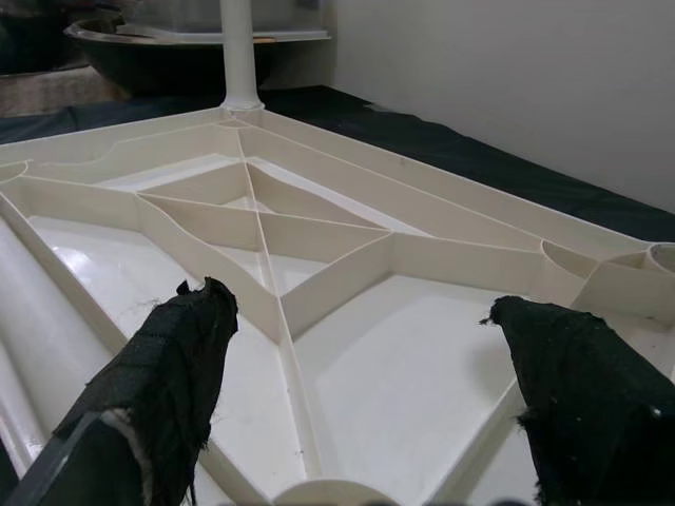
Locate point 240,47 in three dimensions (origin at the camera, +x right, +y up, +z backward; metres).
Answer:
(-0.117, 0.237, -0.499)

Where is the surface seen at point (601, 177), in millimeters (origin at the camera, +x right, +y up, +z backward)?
(303, 85, -495)

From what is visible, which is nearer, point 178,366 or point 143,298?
point 178,366

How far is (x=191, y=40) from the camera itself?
593 mm

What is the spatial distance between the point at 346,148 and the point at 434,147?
15.0 cm

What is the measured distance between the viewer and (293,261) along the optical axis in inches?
12.20

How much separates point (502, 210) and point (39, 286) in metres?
0.336

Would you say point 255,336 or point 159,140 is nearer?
point 255,336

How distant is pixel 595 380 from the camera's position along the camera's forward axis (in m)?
0.069

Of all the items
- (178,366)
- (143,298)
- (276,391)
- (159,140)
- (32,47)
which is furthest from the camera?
(32,47)

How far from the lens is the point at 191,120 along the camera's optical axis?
19.15 inches

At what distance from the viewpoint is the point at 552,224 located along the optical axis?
335mm

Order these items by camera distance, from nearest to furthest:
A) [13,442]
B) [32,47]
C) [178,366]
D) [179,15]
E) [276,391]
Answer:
[178,366] < [13,442] < [276,391] < [179,15] < [32,47]

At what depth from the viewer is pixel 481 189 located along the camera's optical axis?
0.364 metres

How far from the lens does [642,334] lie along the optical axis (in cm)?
25.0

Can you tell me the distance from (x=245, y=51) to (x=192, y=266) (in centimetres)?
32.2

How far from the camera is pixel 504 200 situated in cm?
35.5

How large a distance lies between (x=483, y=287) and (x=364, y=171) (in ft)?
0.502

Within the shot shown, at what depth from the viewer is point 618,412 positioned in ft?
0.210

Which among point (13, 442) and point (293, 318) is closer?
point (13, 442)

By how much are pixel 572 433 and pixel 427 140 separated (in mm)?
522

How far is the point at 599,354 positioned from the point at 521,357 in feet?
0.075

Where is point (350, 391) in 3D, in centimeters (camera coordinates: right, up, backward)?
(0.5, -7.2, -21.6)
